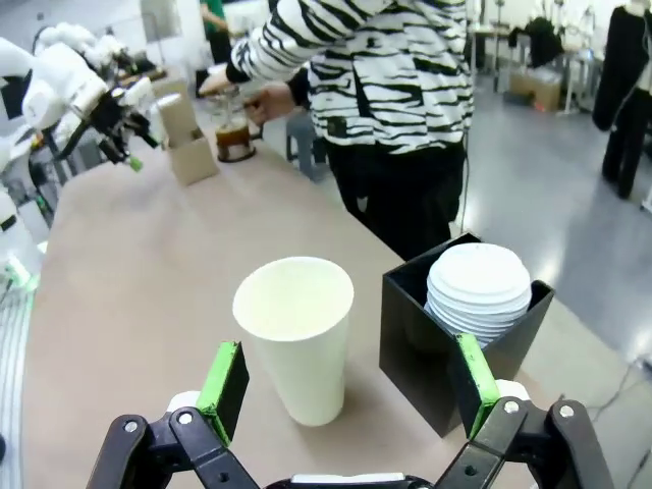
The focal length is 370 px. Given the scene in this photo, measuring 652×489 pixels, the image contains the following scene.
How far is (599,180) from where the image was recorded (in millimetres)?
2423

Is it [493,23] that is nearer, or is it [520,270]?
[520,270]

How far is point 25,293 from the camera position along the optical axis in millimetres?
758

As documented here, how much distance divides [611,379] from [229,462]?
5.487 feet

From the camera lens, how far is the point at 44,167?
6.117 feet

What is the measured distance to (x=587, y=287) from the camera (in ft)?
5.201

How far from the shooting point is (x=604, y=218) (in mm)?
2031

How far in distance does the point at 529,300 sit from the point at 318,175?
2.448 meters

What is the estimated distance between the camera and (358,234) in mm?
592

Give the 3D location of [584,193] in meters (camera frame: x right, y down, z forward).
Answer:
(1.948, -0.448, 2.303)

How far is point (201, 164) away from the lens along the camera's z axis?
31.25 inches

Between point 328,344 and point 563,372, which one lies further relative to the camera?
point 563,372

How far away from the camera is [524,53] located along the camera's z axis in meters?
3.635

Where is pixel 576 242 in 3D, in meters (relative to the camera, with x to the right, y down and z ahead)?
(1.507, -0.056, 1.886)

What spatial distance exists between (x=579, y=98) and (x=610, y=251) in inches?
126.24

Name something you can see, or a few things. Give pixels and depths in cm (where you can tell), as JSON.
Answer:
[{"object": "cup", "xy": [296, 337]}, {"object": "jug", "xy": [235, 138], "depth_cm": 84.3}]

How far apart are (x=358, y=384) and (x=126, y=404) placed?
0.276 m

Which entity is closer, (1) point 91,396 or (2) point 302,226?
(1) point 91,396
